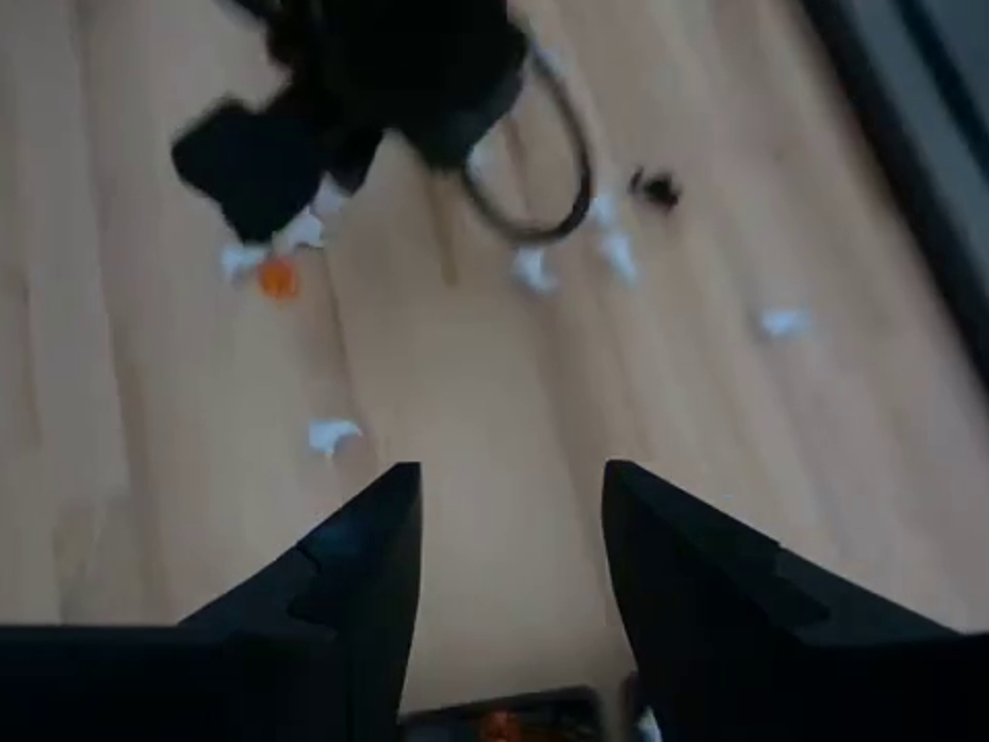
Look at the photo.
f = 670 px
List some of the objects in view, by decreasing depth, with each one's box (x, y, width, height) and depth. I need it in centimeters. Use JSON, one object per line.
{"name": "small black object", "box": [628, 169, 54, 43], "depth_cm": 44.7}
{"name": "orange object", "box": [258, 258, 41, 43], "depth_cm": 42.3}

